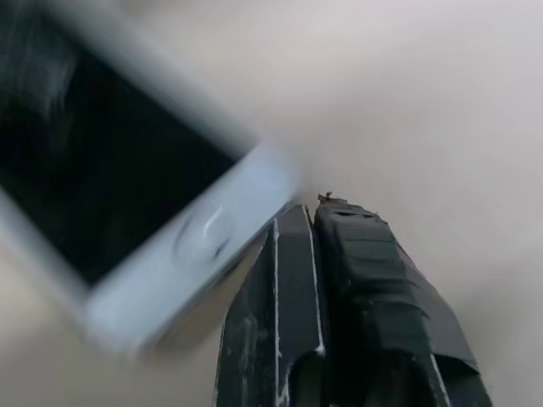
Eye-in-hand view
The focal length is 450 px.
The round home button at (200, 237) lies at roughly 0.104 meters from the camera.
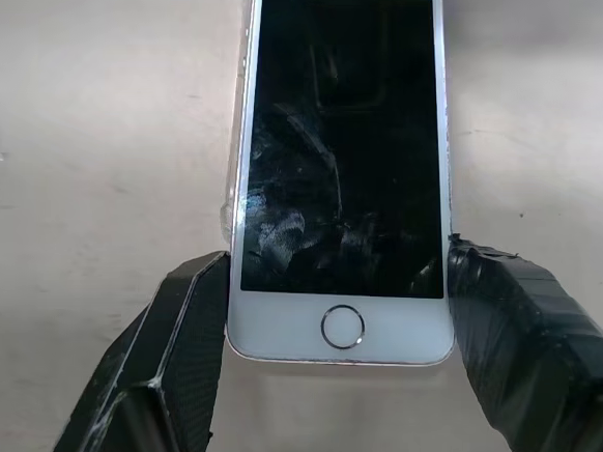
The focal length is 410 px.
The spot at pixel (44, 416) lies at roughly 0.098 meters from the camera.
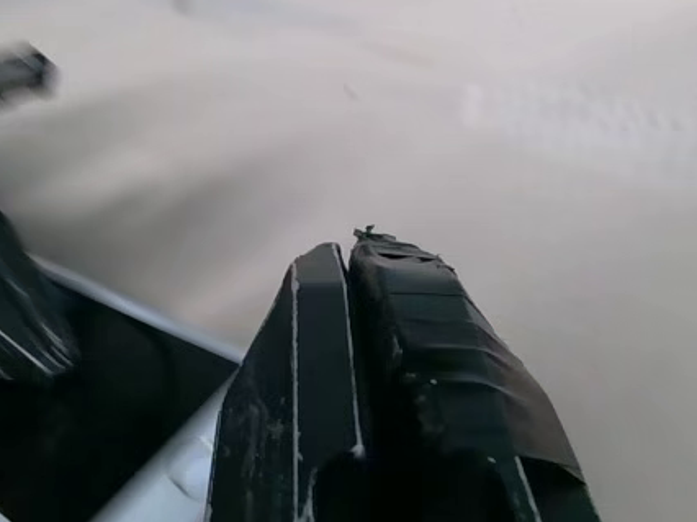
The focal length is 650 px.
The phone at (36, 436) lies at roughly 0.111 meters from the camera.
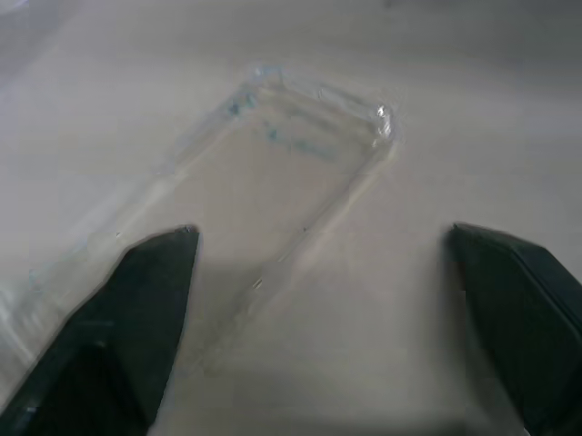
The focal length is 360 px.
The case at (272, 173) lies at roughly 0.118 meters from the camera.
